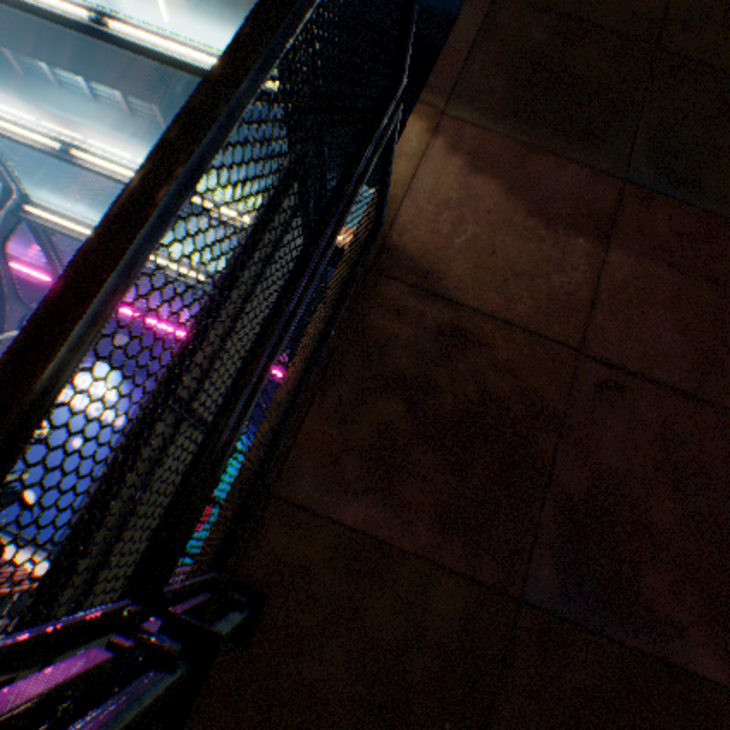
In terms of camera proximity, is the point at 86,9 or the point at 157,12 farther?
the point at 157,12

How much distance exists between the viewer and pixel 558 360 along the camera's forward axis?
139 inches

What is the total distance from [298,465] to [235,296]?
1.78 metres

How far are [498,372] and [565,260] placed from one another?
0.99 metres

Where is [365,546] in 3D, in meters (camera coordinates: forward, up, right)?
(3.20, -0.97, 0.02)

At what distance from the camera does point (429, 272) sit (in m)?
3.67

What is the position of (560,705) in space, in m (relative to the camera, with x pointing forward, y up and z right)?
(3.03, -1.72, 1.01)

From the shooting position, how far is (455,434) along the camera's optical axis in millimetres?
3383

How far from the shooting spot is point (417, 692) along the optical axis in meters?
3.02

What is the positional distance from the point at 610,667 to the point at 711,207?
10.5ft

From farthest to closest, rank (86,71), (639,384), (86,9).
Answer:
1. (86,71)
2. (86,9)
3. (639,384)

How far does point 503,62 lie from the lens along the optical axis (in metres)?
4.23

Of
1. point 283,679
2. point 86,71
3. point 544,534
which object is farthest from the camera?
point 86,71

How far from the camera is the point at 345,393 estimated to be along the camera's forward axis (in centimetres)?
342

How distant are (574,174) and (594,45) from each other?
1.42 metres

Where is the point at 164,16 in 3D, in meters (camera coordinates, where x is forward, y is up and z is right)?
(12.96, 8.71, -4.99)

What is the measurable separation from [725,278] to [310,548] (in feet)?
11.0

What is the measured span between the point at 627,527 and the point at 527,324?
1.33 meters

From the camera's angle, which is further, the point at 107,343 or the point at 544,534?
the point at 107,343

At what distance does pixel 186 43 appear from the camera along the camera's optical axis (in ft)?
19.2

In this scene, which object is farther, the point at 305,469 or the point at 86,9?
the point at 86,9

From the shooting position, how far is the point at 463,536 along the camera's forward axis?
3.23 m

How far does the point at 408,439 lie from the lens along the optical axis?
11.0 ft
